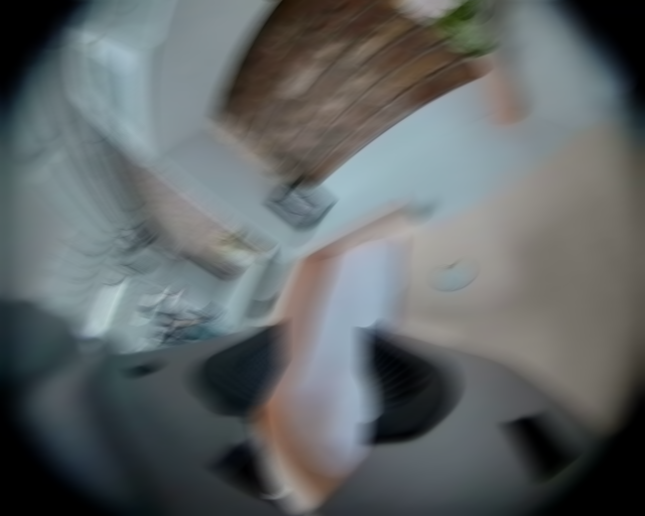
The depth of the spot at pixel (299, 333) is 0.219 meters.
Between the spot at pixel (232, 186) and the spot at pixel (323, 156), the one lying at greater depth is the spot at pixel (323, 156).
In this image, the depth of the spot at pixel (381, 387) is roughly 0.067 meters.
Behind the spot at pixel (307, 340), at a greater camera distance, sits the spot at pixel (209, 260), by 1.789 meters.
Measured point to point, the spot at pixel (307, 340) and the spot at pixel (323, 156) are 0.529 meters apart.
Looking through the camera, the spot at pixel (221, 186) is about 0.370 meters away.
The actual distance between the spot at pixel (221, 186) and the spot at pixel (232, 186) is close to 0.033 meters.
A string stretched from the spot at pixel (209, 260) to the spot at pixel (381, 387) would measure 2.614 meters.
